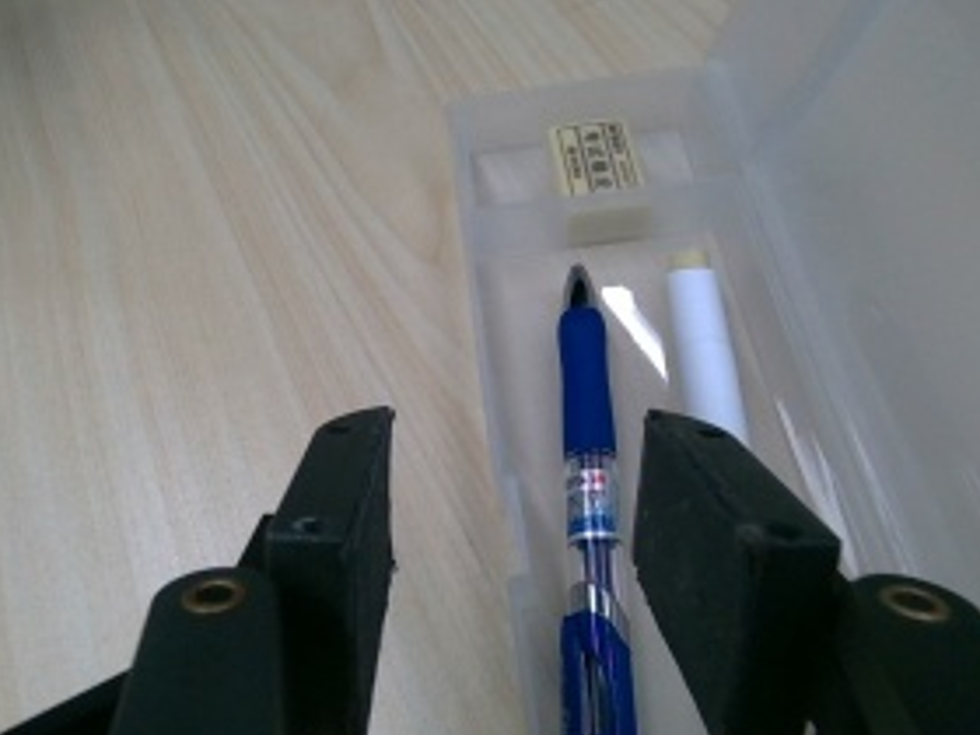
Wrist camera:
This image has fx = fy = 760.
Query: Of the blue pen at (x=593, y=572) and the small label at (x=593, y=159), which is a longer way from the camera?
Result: The small label
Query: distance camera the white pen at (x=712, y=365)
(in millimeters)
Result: 173mm
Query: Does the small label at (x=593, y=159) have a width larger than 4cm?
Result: No
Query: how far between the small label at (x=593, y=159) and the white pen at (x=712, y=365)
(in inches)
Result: 3in
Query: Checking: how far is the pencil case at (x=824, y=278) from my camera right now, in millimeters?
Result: 169mm
